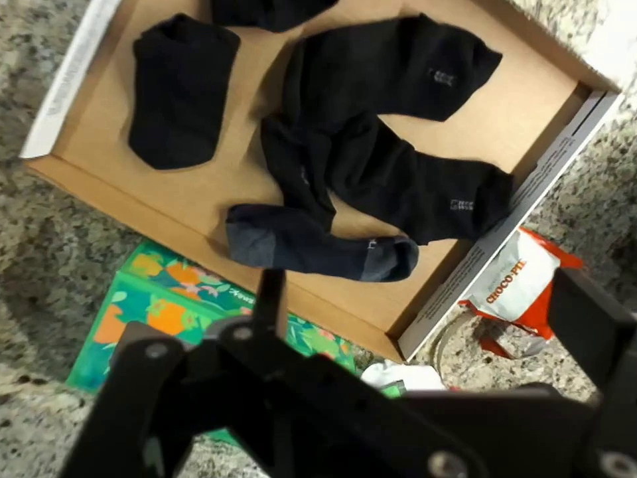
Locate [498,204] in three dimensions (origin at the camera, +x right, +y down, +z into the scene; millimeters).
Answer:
(175, -33, 468)

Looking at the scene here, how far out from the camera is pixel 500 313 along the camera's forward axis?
0.490 m

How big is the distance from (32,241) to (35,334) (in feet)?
0.290

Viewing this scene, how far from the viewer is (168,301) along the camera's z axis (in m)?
0.407

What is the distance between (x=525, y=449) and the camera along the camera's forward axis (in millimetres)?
82

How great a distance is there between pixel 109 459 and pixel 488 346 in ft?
1.685

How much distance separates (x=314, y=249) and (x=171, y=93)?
0.189m

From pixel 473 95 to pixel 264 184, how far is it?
209 millimetres

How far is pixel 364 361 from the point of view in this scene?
1.672 feet

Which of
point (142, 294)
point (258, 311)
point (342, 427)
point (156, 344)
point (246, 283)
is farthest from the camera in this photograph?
point (246, 283)

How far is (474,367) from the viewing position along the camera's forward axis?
1.827 ft

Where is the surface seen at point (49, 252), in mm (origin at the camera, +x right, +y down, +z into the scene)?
(-261, 13, 480)

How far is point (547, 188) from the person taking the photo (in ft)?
1.450

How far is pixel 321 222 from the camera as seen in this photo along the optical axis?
0.465 metres

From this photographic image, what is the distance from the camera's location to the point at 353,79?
421mm

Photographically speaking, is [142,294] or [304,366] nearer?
[304,366]

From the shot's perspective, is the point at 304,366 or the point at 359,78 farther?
the point at 359,78

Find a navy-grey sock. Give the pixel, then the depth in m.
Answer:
(321, 241), 0.469 m
